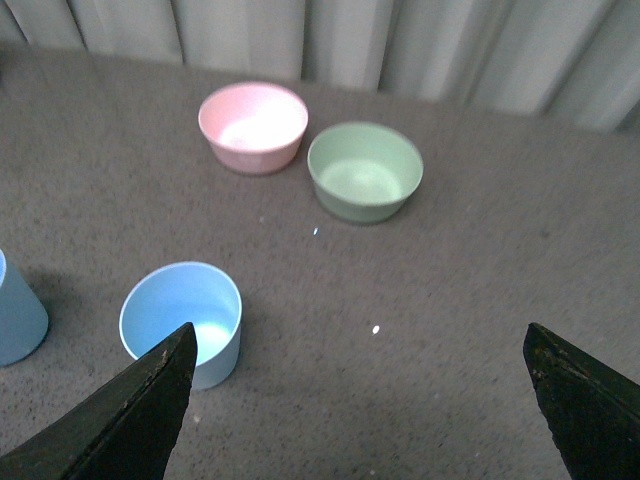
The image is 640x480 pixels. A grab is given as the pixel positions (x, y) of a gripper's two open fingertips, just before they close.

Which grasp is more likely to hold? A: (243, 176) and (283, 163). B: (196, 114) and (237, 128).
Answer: B

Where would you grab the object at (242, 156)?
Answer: [[268, 130], [311, 114]]

